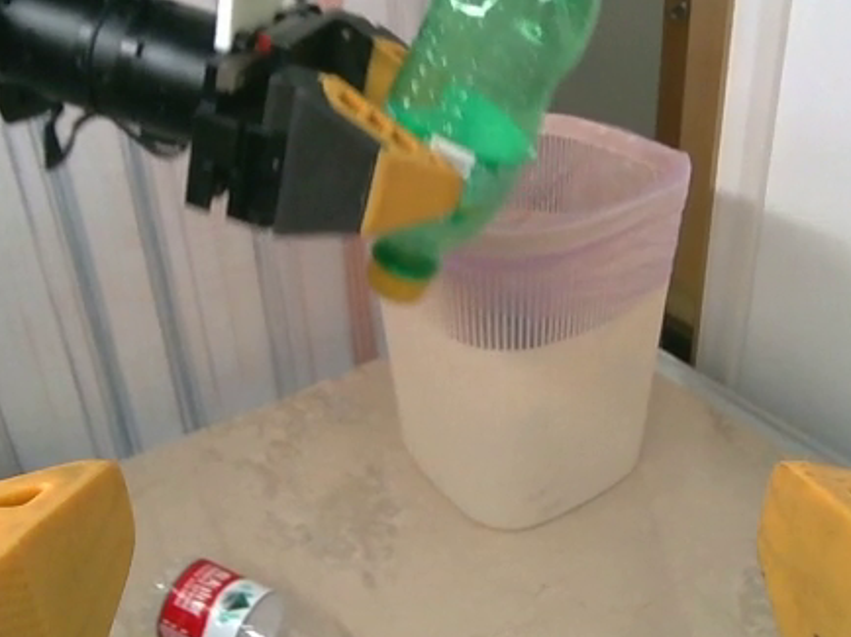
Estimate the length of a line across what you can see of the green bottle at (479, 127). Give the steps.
Actual size ≈ 6.2 cm
Endpoints: (392, 86), (534, 153)
Size in the image = √((534 - 392)² + (153 - 86)²) = 157 px
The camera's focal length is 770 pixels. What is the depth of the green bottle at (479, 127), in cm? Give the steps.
Distance = focal length × actual size / size in the image = 770 × 6.2 / 157 = 30.4 cm
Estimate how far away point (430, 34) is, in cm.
29.0
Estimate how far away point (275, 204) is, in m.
0.29
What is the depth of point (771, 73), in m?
0.78
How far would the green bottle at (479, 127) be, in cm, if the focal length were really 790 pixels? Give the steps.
Distance = focal length × actual size / size in the image = 790 × 6.2 / 157 = 31.2 cm
